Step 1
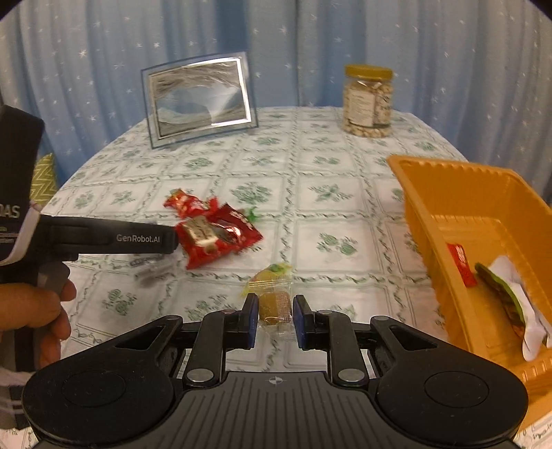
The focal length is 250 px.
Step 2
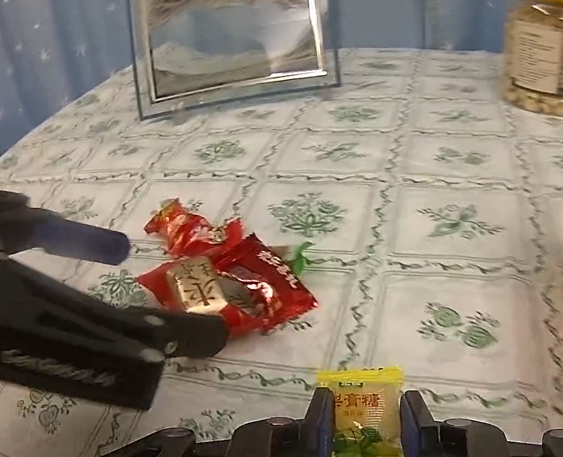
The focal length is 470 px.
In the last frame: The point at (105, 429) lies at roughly 20 centimeters from the camera.
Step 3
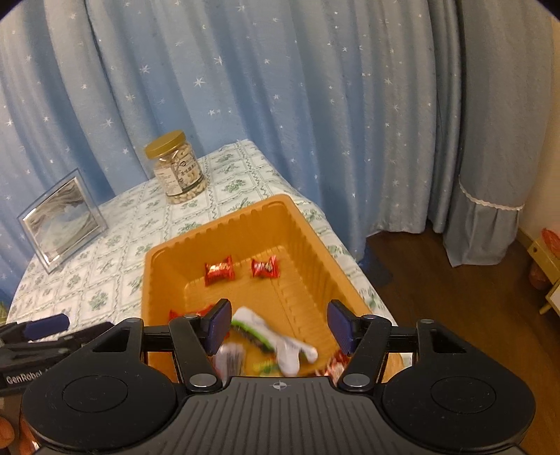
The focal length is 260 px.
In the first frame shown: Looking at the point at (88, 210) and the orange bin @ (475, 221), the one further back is the point at (88, 210).
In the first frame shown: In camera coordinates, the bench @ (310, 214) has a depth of 28 centimeters.
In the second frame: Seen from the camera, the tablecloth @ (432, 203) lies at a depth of 30 centimeters.
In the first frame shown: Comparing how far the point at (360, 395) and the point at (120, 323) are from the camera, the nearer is the point at (360, 395).
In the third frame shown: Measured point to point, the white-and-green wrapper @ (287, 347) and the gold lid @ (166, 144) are 44 centimeters apart.
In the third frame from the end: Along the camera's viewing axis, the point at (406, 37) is 46 centimeters out.
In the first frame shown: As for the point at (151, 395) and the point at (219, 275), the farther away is the point at (219, 275).
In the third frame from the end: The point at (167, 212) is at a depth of 31 centimeters.
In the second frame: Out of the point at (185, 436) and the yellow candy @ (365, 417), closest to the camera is the point at (185, 436).
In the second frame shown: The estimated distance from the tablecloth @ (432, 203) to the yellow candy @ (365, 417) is 21 centimeters.
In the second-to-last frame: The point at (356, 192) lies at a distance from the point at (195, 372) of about 17 centimeters.
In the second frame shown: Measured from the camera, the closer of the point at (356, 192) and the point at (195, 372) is the point at (195, 372).
